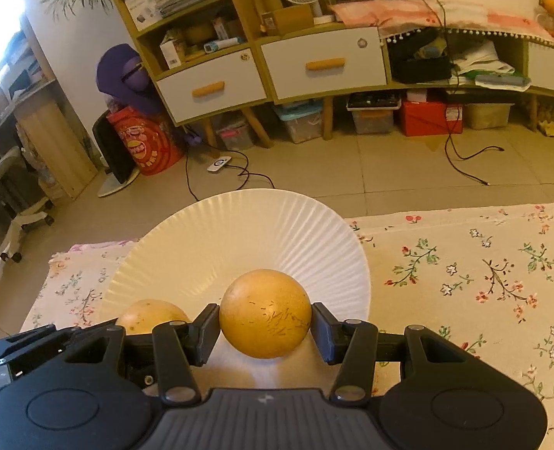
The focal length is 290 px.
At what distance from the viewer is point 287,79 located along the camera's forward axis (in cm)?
83.7

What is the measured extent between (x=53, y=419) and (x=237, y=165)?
1047mm

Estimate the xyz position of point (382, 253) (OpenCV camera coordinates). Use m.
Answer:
(0.084, 0.022, 0.218)

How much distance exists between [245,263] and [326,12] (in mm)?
976

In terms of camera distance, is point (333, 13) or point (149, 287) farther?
point (333, 13)

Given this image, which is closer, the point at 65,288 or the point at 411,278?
the point at 411,278

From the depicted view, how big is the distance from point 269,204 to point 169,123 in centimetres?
112.1

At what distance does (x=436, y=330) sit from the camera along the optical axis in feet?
0.528

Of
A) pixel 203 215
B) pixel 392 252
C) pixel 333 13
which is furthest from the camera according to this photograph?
pixel 333 13

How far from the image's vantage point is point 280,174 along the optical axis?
92.8 centimetres

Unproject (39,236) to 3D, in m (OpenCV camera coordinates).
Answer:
(-1.396, 0.041, 1.270)

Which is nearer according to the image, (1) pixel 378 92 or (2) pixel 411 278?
(2) pixel 411 278

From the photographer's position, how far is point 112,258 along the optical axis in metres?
0.314

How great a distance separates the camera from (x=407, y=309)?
17.9 cm

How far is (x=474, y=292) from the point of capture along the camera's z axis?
0.555ft

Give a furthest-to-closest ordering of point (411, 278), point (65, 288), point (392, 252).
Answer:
point (65, 288) > point (392, 252) > point (411, 278)

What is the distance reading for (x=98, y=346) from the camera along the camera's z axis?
0.236 ft

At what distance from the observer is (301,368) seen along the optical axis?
0.149m

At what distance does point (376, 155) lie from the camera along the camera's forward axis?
87.4cm

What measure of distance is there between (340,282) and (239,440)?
146 mm

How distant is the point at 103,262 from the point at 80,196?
1.466 m

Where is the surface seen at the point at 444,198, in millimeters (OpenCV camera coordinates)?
(445, -76, 673)

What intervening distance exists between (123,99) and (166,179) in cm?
39.5
